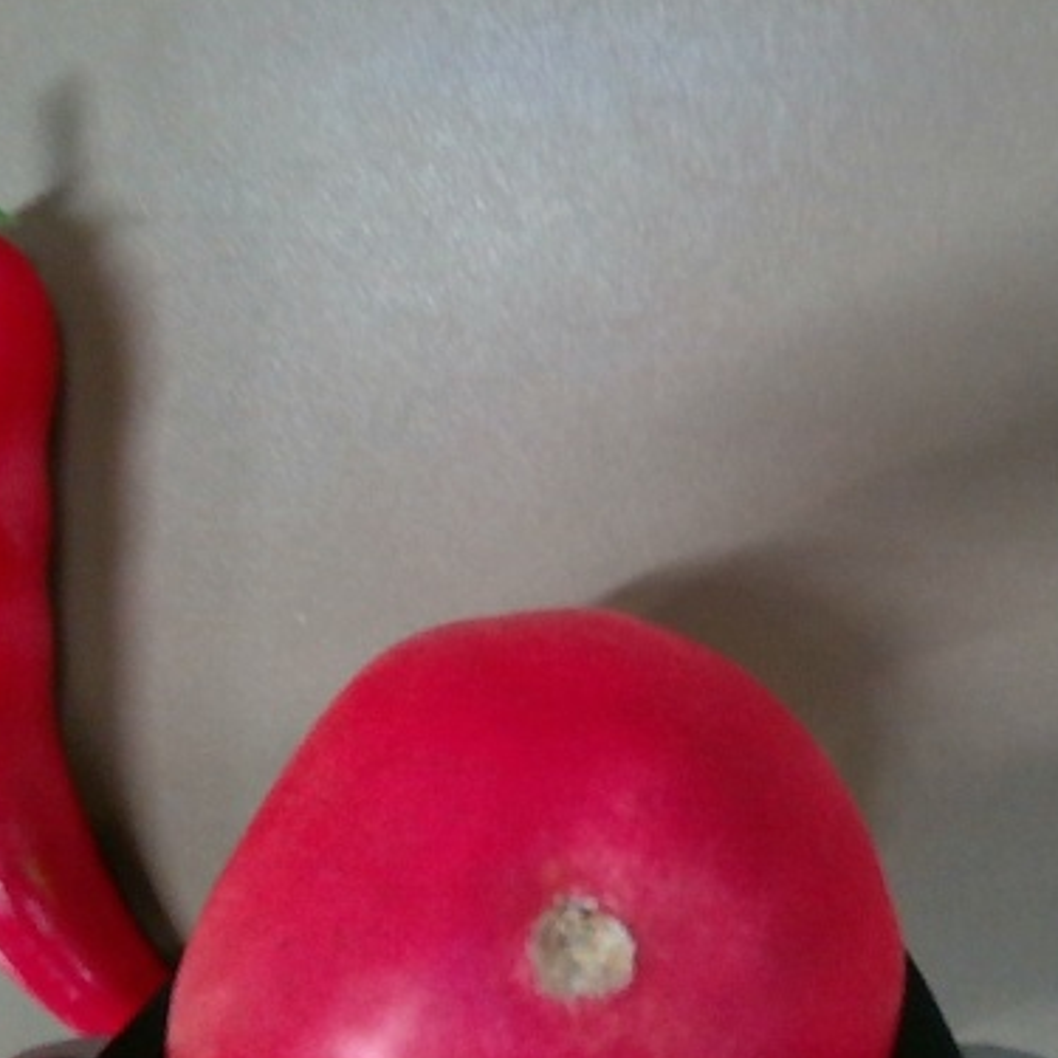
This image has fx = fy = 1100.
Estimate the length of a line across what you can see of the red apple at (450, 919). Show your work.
Real size ≈ 7.0 cm
Edges: (198, 919), (895, 919)
Size in pixels = 895 − 198 = 697 px
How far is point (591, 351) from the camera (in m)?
0.15
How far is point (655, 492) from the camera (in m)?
0.15
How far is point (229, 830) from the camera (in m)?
0.18
